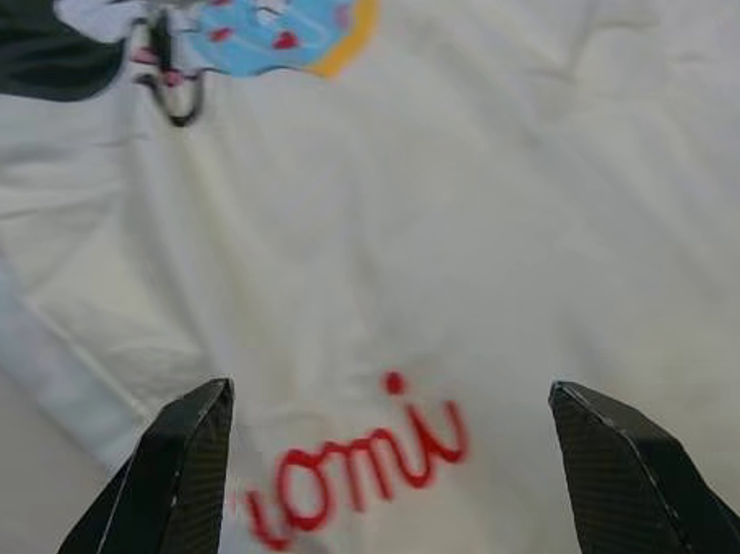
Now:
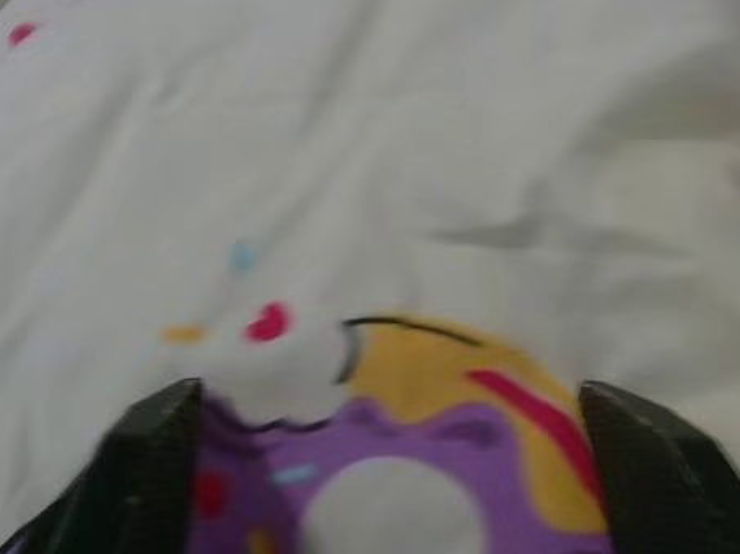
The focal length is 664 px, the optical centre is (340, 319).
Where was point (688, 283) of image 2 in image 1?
out of view
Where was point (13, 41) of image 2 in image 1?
out of view
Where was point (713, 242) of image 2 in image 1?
out of view
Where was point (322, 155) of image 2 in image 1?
out of view
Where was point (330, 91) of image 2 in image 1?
out of view
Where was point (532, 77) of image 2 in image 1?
out of view
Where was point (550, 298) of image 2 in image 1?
out of view
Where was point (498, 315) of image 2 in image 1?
out of view
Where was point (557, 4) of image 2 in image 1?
out of view
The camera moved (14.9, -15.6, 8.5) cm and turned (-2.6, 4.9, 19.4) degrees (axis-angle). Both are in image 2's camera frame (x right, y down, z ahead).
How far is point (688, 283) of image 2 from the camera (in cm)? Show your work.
In image 1: out of view, so can't triangulate
Depth ≈ 13.0 cm
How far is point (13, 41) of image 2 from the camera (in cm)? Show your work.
In image 1: out of view, so can't triangulate
Depth ≈ 23.1 cm
